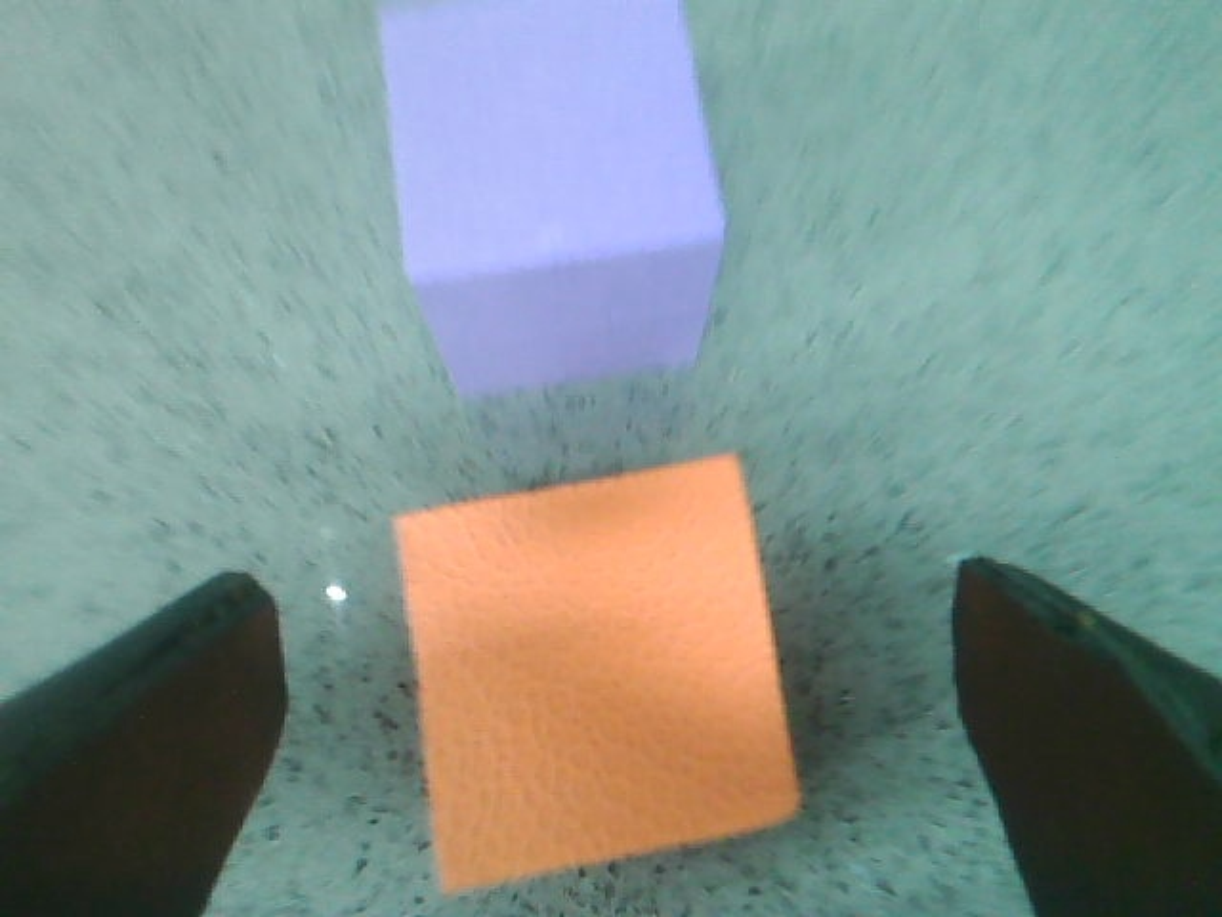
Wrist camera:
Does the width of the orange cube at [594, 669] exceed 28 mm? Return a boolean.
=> true
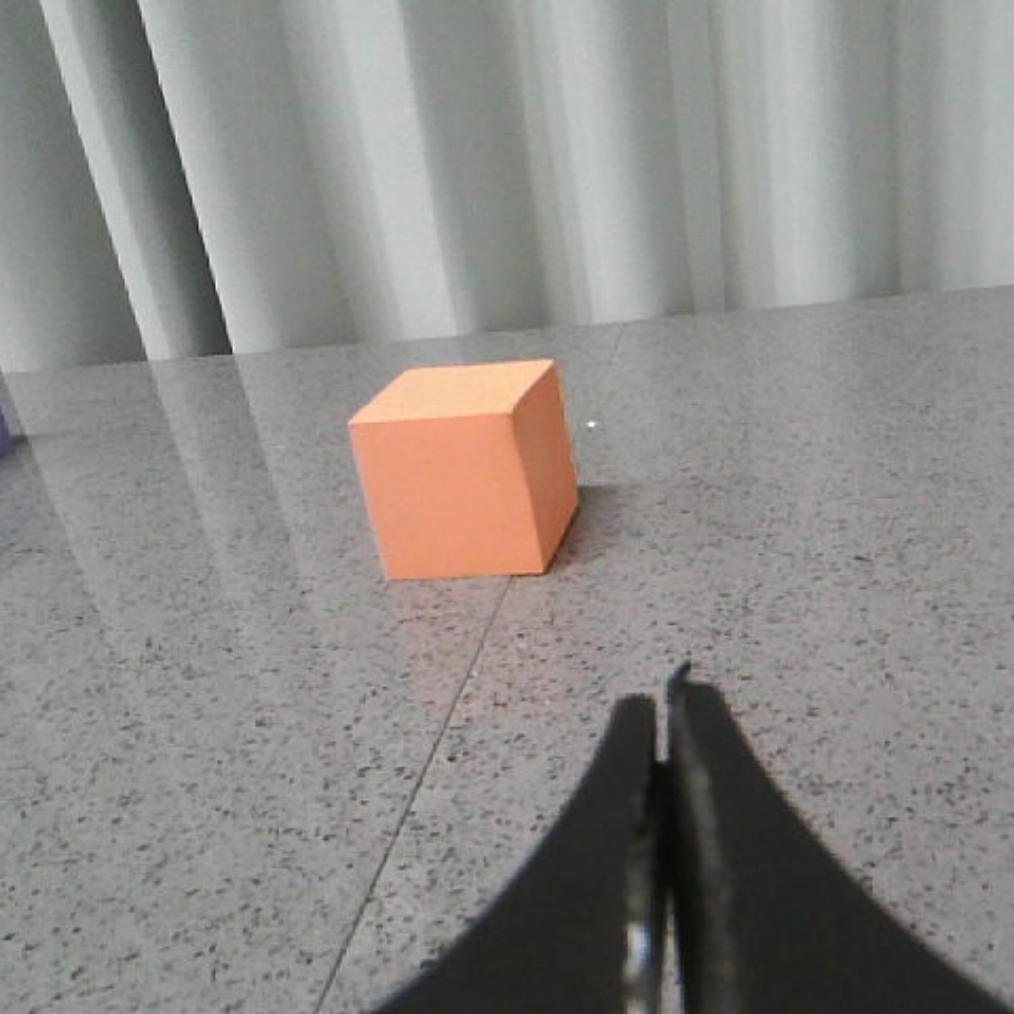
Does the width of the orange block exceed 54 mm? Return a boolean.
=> true
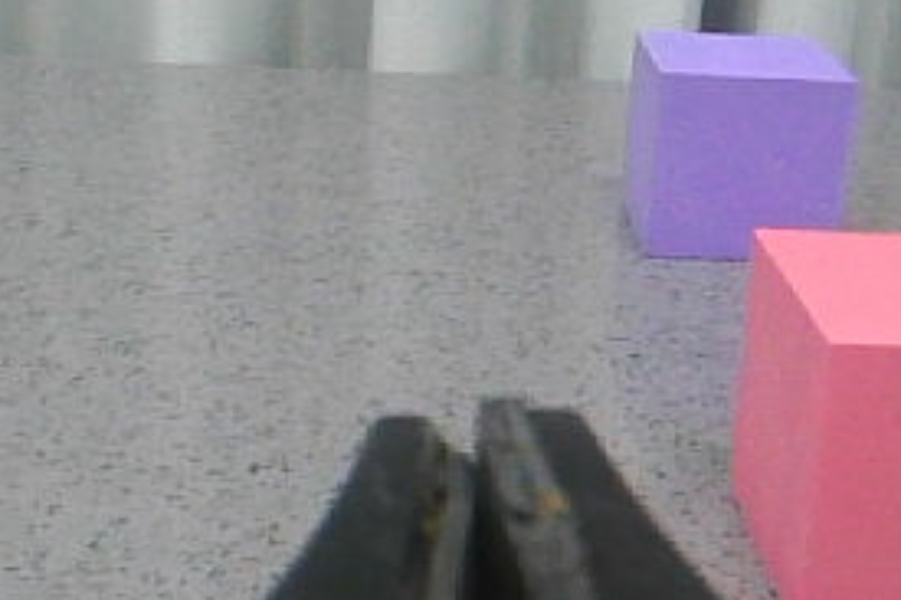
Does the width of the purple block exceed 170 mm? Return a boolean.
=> false
